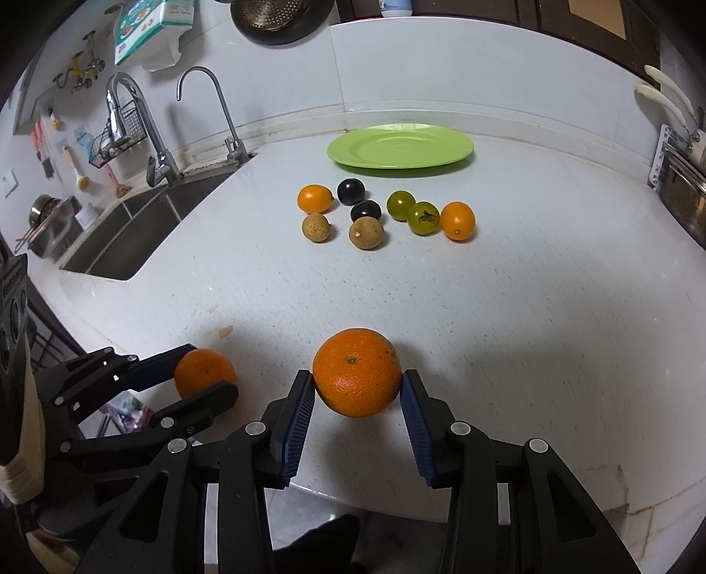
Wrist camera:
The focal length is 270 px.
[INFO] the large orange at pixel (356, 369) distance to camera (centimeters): 10
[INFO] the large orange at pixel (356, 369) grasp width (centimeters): 4
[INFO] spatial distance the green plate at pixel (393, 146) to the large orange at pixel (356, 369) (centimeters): 39
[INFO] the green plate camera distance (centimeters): 37
